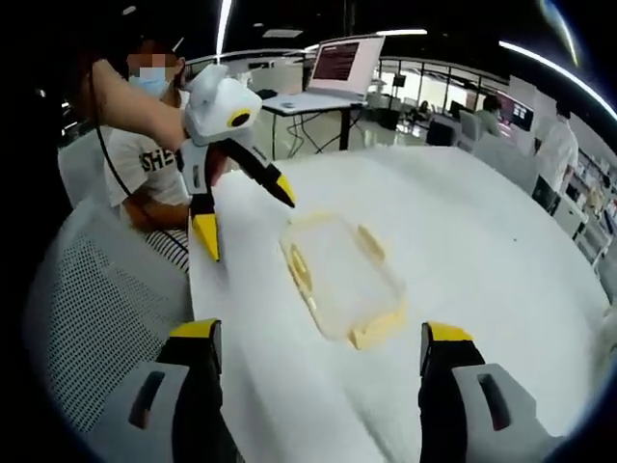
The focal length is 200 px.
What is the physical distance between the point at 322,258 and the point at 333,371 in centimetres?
14.5

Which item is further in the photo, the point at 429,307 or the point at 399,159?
the point at 399,159

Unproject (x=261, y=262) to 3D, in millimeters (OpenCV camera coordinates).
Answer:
(-70, 36, 258)

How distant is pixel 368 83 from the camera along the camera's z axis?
455mm

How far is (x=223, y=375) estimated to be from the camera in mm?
149

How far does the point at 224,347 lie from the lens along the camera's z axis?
6.75 inches

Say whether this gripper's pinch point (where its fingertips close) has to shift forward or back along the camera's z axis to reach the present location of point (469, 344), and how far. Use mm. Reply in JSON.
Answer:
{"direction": "back", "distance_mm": 61}

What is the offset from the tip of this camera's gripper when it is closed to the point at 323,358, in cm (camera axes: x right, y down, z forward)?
(-0.4, 6.4, 4.5)

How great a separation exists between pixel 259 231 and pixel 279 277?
0.091 m

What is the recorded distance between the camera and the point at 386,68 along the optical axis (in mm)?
3982

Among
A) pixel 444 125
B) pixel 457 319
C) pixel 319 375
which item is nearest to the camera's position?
pixel 319 375

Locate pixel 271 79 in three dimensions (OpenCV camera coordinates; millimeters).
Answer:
(-1076, -3783, 3851)

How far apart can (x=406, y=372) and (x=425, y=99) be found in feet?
19.965

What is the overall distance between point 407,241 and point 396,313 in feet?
0.425

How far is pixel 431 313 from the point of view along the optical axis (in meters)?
0.205

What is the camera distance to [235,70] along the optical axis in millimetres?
3629

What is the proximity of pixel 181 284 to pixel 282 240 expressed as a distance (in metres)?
0.156

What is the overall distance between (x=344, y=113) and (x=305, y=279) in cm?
69.9

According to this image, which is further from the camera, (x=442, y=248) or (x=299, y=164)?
(x=299, y=164)

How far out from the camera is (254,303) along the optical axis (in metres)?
0.214

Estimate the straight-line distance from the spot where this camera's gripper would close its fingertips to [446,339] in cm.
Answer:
7.4

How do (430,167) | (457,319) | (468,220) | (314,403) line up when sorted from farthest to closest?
(430,167) → (468,220) → (457,319) → (314,403)

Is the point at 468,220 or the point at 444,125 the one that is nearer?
the point at 468,220

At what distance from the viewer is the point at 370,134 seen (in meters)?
3.578

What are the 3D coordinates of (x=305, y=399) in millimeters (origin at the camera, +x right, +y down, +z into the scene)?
(-9, 149, 140)

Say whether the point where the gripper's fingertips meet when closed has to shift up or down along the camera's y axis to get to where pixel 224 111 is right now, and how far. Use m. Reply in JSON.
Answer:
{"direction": "up", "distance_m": 0.177}

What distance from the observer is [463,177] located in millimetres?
534
